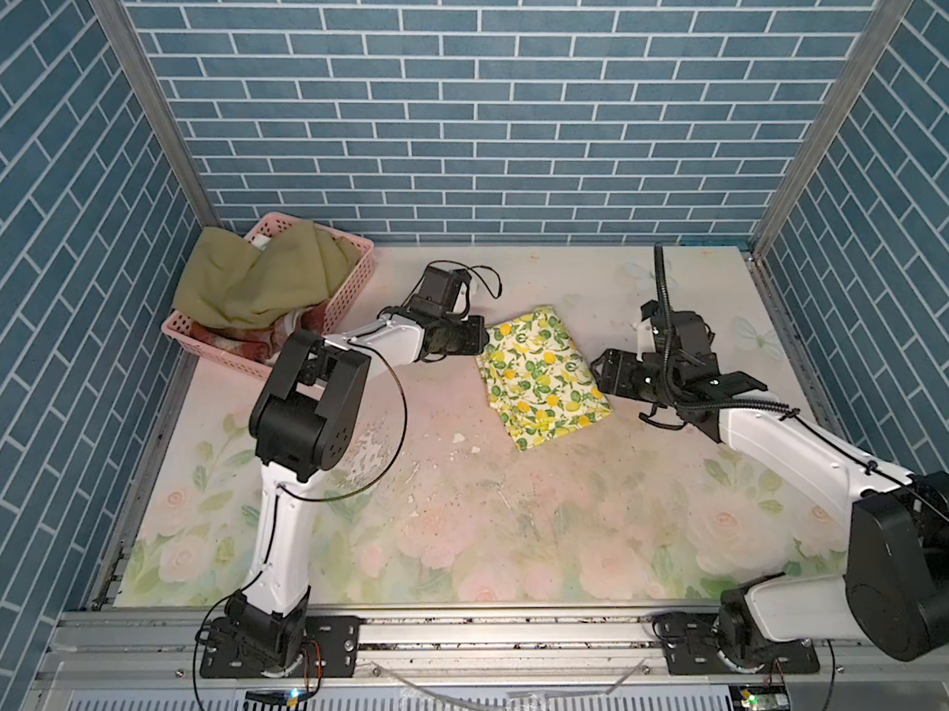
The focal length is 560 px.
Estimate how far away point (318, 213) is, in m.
1.203
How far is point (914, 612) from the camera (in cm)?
42.8
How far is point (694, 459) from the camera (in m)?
0.929
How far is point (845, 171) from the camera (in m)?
1.011
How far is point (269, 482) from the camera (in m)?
0.598
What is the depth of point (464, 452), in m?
0.934
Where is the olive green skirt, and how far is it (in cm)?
(224, 279), 108.8 cm
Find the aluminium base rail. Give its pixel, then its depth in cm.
(523, 676), 73.5 cm
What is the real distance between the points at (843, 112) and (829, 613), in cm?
85.3
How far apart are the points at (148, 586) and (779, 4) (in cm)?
129.3
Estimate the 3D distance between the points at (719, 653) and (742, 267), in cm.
76.7
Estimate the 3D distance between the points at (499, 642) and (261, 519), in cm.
38.4
